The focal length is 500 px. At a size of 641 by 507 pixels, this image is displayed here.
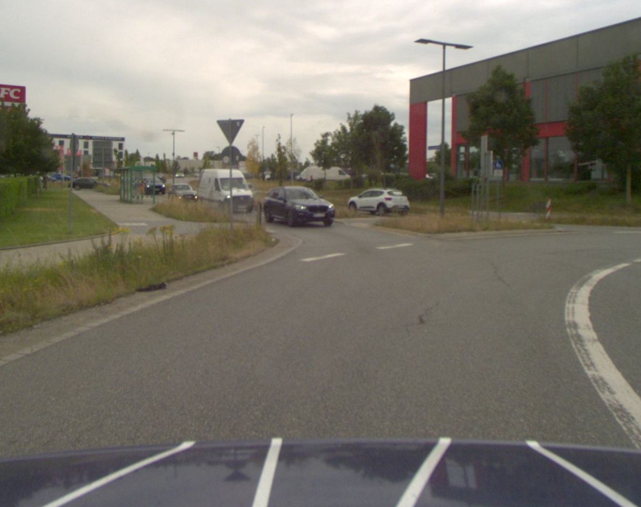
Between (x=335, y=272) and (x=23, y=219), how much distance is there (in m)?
15.4

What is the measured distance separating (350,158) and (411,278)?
40.2 meters

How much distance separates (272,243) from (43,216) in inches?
486

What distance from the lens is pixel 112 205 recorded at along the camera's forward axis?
2969 centimetres

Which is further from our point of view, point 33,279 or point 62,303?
point 33,279

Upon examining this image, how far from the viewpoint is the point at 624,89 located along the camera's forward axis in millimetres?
26644

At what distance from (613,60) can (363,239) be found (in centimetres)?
2132

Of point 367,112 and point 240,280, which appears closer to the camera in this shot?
point 240,280

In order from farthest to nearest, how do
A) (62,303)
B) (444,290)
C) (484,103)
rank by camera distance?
(484,103), (444,290), (62,303)

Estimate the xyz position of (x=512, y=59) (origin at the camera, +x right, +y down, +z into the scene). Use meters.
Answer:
(15.57, -15.95, 40.64)

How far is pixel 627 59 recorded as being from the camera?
89.9 feet

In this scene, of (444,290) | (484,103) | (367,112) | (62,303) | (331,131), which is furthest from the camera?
(331,131)

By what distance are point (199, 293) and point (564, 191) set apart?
32.8m

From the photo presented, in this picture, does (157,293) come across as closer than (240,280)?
Yes

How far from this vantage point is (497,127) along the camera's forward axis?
36.0m

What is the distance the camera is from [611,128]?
86.7 feet

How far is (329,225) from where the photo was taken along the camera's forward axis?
21.6 metres

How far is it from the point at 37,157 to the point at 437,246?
2838cm

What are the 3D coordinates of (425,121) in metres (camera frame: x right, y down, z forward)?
(10.44, -13.49, 50.44)

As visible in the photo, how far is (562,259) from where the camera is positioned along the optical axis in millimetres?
11593

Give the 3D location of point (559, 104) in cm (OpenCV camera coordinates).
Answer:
(1753, -1121, 3754)

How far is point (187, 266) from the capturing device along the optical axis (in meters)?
9.15

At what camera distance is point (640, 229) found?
20.6 meters
